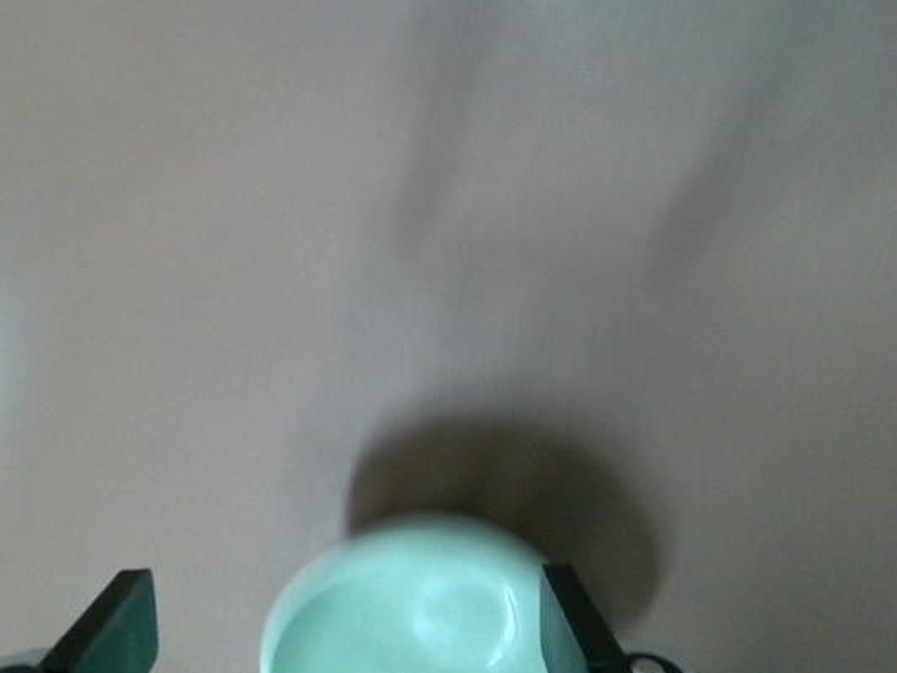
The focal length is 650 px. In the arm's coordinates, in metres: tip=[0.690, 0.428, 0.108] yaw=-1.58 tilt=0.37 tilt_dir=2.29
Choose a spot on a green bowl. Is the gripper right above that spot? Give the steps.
Green bowl: at (403, 636)
Going straight down, the gripper lands at: (437, 396)
Error right in the image ≈ -0.008 m
Error up in the image ≈ -0.096 m
Image right, in the arm's axes = (cos(yaw), sin(yaw)) = (cos(-1.58), sin(-1.58)) = (-0.009, -1.000)
Image up, in the arm's axes = (-sin(yaw), cos(yaw)) = (1.000, -0.009)
Move = error right × image right + error up × image up = -0.008 × (-0.009, -1.000) + (-0.096) × (1.000, -0.009) = (-0.096, 0.009) m
Goal = tip + move = (0.690, 0.428) + (-0.096, 0.009) = (0.594, 0.437) m
Distance to move = √((-0.096)² + 0.009²) = 0.096 m
Lined up (within 0.02 m)? 0.096 ≥ 0.02, so no
